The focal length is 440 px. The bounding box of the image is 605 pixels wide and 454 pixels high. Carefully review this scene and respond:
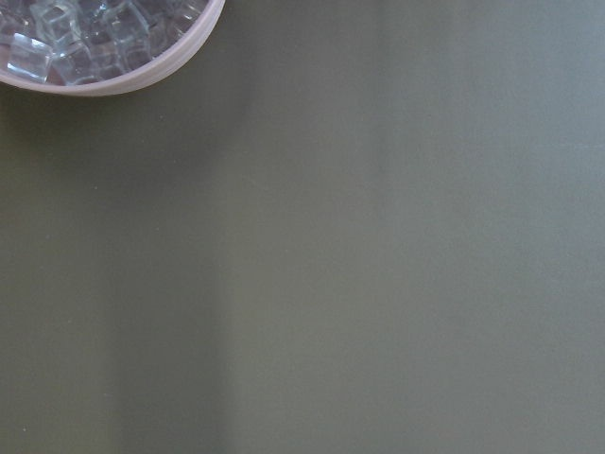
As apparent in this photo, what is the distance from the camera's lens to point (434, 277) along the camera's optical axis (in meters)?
0.353

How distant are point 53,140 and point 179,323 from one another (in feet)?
0.570

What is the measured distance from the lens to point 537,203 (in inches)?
13.91

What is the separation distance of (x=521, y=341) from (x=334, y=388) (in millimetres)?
157

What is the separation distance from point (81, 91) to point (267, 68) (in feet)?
0.468

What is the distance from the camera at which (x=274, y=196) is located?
0.348 metres

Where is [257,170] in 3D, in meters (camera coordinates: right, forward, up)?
(-0.037, 0.347, 0.044)

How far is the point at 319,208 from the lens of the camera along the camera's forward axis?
34.9 cm

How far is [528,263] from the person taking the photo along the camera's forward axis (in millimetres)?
355

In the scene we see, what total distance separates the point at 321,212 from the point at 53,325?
231 millimetres

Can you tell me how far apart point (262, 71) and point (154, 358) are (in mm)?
244

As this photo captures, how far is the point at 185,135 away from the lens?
34.4cm

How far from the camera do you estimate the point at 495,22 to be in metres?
0.348

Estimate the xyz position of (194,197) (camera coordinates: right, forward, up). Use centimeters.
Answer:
(-8.7, 34.6, 2.2)

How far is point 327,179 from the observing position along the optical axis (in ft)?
1.143

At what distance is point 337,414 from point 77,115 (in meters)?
0.315

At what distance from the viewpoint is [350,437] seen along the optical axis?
0.356 metres

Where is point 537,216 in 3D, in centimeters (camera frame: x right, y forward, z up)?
(18.9, 35.4, 0.8)
